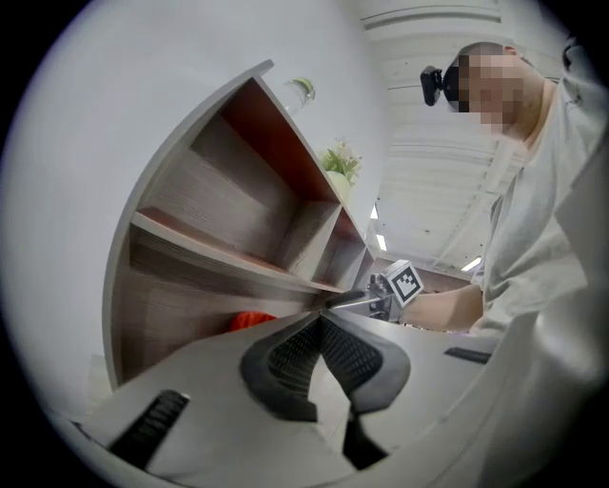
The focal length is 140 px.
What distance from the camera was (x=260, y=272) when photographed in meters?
0.206

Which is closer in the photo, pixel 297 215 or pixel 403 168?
pixel 297 215

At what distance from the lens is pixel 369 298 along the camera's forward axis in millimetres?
247

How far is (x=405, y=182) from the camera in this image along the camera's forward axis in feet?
6.640

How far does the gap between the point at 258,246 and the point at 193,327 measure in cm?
24.6

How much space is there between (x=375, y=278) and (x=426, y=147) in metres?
2.089

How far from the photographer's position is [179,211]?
0.194 m

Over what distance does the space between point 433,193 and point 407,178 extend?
520mm

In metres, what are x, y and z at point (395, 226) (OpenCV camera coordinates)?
(2.148, -0.370, 3.359)

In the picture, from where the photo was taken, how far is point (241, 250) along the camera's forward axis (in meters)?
0.306

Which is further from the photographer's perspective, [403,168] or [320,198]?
[403,168]

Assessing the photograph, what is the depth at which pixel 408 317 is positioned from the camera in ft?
0.767

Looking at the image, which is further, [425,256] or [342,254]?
[425,256]

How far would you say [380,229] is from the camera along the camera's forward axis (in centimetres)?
384.6

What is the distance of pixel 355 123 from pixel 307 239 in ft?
2.104

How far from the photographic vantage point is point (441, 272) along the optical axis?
386.2cm

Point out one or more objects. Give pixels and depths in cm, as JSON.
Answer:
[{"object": "container", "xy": [252, 320], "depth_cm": 35.4}]

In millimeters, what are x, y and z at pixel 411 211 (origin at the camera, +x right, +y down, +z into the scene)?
(2054, -610, 2567)
